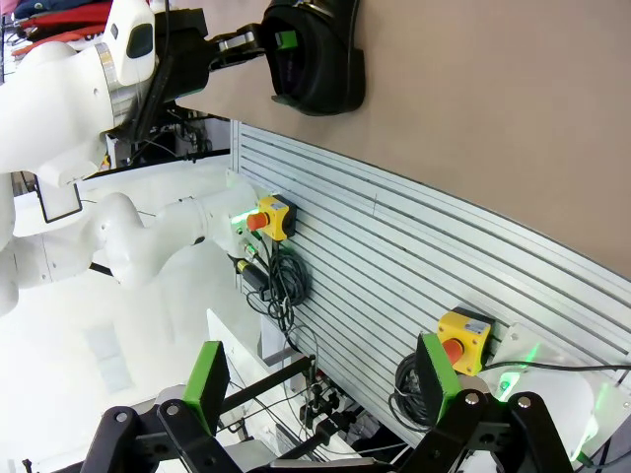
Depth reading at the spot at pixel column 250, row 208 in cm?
87.7 centimeters
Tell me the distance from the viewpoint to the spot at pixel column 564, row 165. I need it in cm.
24.9 centimeters
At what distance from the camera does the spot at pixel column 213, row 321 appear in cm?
117.1 centimeters
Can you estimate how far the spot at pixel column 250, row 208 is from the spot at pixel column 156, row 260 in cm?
27.0 centimeters
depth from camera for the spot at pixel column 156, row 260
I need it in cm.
72.2 centimeters
